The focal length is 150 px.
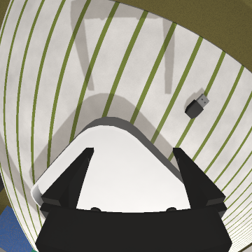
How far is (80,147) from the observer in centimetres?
19.5

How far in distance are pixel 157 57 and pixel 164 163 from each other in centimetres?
12.4

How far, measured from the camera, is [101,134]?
18.5cm

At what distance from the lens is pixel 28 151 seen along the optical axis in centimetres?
21.4

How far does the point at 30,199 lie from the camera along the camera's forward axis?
275 millimetres

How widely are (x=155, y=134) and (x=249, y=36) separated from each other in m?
1.103

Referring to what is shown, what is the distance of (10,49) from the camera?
150mm

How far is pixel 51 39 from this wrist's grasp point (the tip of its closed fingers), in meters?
0.162

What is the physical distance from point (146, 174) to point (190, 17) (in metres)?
0.920

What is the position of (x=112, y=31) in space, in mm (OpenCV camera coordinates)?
(-16, -103, 139)

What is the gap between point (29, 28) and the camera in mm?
139

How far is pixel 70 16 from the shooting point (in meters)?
0.133

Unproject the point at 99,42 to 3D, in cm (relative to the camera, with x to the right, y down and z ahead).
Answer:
(-3.0, -9.1, 14.5)

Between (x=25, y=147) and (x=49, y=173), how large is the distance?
0.198 feet

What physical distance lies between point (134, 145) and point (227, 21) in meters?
1.035

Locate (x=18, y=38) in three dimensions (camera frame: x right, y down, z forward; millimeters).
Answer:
(-152, -120, 144)

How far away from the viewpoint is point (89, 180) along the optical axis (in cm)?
21.9

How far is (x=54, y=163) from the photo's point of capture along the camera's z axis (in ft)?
0.594
